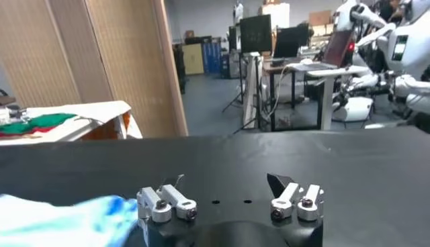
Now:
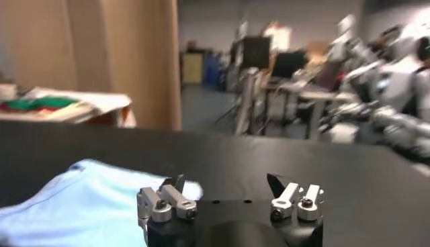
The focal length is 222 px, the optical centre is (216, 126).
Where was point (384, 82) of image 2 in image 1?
[400, 47]
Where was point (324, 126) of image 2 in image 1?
[337, 103]
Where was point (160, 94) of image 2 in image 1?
[162, 93]
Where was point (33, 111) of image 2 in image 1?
[28, 133]
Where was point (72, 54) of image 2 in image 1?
[68, 64]
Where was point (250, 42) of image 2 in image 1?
[248, 24]
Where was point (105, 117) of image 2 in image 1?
[106, 126]
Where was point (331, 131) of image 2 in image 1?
[345, 108]
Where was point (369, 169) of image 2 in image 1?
[403, 160]
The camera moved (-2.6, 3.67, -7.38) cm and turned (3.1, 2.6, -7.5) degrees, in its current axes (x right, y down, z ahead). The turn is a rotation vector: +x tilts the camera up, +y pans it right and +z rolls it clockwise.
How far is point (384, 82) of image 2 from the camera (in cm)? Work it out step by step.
Same point in image 1: (400, 47)
Lens distortion: small
Without the rotation = (400, 47) rotated by (-3.1, -2.6, 7.5) degrees = (389, 85)
Parallax in x = 389 - 384 = 5 px, too small to triangulate
Depth: about 157.7 cm
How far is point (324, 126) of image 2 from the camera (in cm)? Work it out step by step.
Same point in image 1: (337, 103)
Lens distortion: small
Without the rotation = (337, 103) rotated by (-3.1, -2.6, 7.5) degrees = (325, 130)
Parallax in y = 130 - 126 = 4 px, too small to triangulate
Depth: about 193.5 cm
